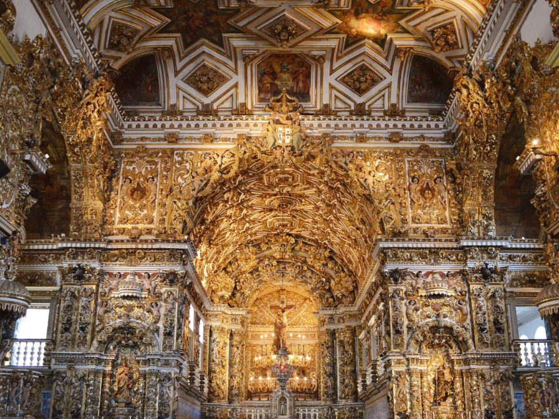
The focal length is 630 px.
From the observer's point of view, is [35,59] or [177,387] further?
[177,387]

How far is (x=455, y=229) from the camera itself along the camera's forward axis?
1722cm

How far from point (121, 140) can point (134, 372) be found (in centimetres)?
652

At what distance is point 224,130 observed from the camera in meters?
18.4

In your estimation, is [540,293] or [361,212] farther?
[361,212]

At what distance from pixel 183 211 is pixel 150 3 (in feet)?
18.0

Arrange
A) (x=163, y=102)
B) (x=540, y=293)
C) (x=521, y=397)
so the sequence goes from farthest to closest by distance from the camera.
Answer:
1. (x=163, y=102)
2. (x=521, y=397)
3. (x=540, y=293)

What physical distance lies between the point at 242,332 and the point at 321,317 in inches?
132

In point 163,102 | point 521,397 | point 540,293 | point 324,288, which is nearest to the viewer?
point 540,293

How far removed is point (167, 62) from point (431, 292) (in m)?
9.77

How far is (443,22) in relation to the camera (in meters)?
16.0

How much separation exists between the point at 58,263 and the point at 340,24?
391 inches

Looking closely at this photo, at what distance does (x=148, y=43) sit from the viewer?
674 inches

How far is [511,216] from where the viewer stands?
1884 cm

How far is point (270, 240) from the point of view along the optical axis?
85.0ft

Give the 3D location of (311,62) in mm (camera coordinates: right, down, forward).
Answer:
(937, -4263, 18204)

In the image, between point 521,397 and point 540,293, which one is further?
point 521,397

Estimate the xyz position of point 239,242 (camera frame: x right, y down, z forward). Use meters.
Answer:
(-1.60, 1.31, 25.03)

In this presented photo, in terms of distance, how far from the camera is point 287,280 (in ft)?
89.4

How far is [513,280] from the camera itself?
1681 centimetres

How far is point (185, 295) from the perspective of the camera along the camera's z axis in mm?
18140

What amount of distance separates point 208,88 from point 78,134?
4.39m

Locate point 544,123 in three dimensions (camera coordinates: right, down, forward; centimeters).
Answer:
(476, -154, 1124)
